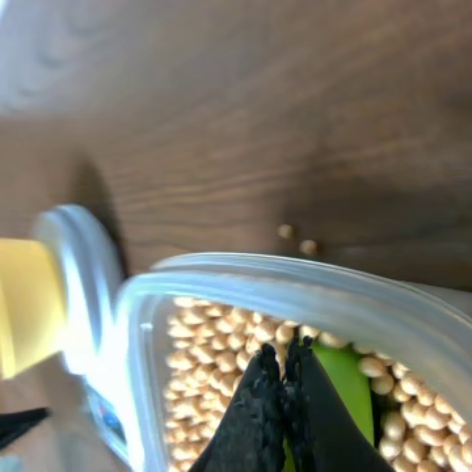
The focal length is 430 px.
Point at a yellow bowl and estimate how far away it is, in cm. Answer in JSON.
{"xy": [17, 282], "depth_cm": 31.4}
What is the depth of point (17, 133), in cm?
53.1
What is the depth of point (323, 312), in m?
0.091
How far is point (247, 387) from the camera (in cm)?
8.1
